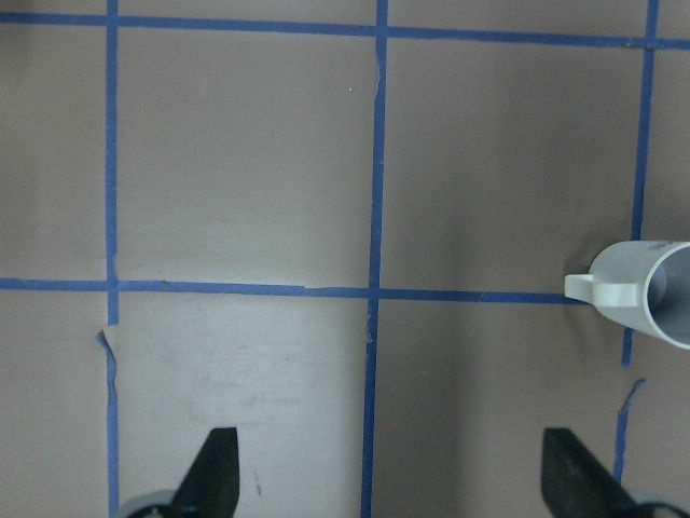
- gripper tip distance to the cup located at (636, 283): 30.5 centimeters
